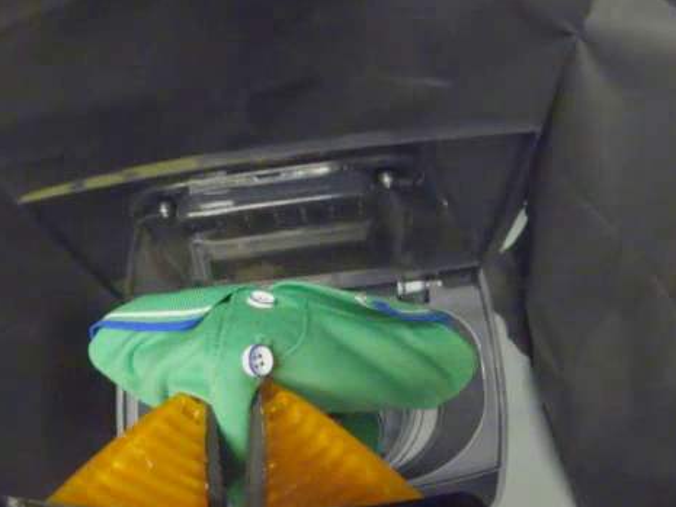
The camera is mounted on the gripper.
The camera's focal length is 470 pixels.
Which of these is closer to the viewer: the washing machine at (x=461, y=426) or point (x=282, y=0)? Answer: the washing machine at (x=461, y=426)
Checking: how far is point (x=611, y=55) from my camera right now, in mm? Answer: 486 mm
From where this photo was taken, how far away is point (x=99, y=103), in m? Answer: 0.642 m
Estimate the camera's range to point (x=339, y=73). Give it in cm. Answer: 72.1 cm
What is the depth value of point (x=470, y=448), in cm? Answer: 39.8 cm
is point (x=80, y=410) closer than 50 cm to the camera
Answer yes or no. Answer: yes
